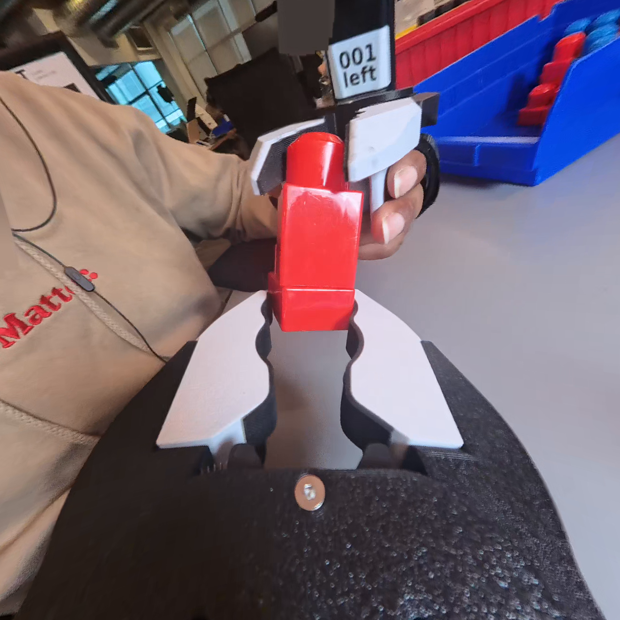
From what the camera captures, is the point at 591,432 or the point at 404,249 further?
the point at 404,249

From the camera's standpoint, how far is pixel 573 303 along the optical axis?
0.589 feet

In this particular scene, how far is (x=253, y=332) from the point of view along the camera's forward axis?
9.8 cm

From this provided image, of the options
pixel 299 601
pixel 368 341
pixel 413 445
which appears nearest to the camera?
pixel 299 601

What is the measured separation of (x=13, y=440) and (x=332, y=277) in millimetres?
246

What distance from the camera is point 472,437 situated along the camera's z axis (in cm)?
6.3

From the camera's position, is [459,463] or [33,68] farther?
[33,68]

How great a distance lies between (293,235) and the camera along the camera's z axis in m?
0.10

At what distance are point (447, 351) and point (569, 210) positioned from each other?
0.19 m

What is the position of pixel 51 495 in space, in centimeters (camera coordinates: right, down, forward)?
(-19.6, 14.1, 19.8)

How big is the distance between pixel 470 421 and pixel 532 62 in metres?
0.61

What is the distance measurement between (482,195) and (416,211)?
23.5 cm

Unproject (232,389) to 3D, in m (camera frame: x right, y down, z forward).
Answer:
(-0.022, 0.023, 0.075)

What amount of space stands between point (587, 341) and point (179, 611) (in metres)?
0.23

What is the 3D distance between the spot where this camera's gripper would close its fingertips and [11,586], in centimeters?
28.8

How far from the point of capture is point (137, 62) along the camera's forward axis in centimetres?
491.0

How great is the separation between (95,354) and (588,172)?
0.50 meters

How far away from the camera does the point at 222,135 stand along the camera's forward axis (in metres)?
3.58

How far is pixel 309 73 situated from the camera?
135.9cm

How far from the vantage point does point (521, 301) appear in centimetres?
19.5

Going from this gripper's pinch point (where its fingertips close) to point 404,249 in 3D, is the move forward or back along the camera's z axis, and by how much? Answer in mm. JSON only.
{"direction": "forward", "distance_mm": 146}

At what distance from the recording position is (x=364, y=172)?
0.296ft

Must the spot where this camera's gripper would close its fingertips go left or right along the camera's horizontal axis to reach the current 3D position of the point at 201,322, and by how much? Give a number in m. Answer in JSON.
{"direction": "left", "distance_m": 0.136}

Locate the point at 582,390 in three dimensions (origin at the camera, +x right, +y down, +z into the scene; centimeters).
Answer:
(15.2, 4.5, 14.6)

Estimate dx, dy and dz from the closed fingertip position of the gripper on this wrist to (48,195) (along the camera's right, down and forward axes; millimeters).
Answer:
(-231, -93, 85)

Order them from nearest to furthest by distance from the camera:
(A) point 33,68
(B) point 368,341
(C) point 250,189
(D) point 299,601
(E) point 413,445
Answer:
(D) point 299,601
(E) point 413,445
(B) point 368,341
(C) point 250,189
(A) point 33,68
